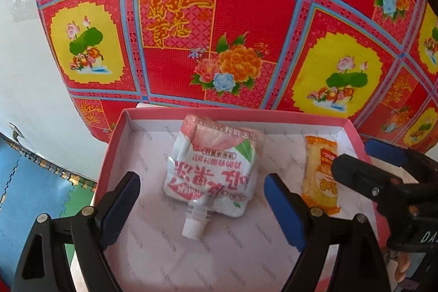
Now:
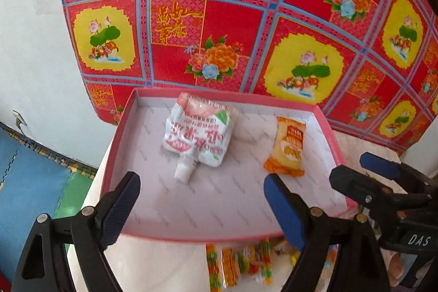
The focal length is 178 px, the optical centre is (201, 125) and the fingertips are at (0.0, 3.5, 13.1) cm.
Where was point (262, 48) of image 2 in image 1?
[294, 50]
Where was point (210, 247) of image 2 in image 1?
out of view
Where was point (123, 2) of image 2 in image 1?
out of view
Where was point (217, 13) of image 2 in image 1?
[233, 2]
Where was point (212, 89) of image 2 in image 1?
[227, 104]
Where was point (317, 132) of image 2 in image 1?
[348, 151]
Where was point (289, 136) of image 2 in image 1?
[323, 164]
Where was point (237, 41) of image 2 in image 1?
[261, 41]
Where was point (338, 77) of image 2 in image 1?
[374, 86]
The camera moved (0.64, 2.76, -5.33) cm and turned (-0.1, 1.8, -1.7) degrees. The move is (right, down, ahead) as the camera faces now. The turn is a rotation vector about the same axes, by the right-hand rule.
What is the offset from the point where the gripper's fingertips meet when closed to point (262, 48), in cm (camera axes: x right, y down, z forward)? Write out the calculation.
Match in image 1: (294, 50)
Lens distortion: too large to triangulate
Depth ≈ 18.5 cm
Right of the camera ≈ 7.1 cm
Down from the camera ≈ -9.0 cm
Offset = (right, down, depth) - fingertips = (7.1, -9.0, 18.5) - (0.0, 3.5, 13.1) = (7.1, -12.5, 5.4) cm
Between the fingers? no
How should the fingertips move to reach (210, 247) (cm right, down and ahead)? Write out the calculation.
Match in image 1: out of view, so can't triangulate
Depth ≈ 12.1 cm
Right of the camera ≈ 0.7 cm
Down from the camera ≈ 9.9 cm
Offset = (right, down, depth) - fingertips = (0.7, 9.9, 12.1) - (0.0, 3.5, 13.1) = (0.7, 6.4, -1.0) cm
Between the fingers? no
